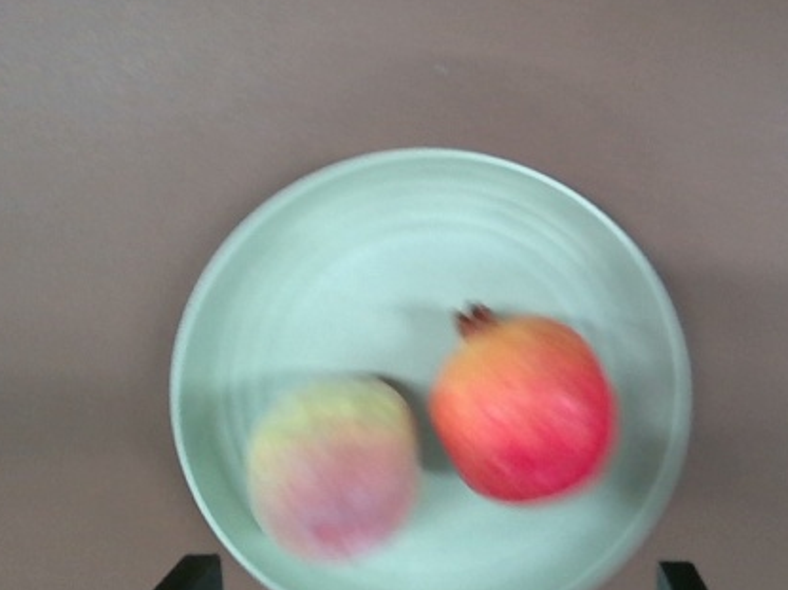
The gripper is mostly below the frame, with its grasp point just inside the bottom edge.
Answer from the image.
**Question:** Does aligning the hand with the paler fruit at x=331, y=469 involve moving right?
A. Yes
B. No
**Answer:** B. No

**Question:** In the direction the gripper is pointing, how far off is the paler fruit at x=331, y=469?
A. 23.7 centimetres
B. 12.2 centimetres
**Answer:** B. 12.2 centimetres

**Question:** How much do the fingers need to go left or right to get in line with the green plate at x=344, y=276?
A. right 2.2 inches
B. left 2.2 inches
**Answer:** B. left 2.2 inches

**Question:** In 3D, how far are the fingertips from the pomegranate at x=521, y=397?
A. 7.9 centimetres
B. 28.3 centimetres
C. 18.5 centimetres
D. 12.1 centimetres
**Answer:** D. 12.1 centimetres

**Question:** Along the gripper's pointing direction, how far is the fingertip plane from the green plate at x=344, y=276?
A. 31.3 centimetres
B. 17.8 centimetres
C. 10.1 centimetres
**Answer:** B. 17.8 centimetres

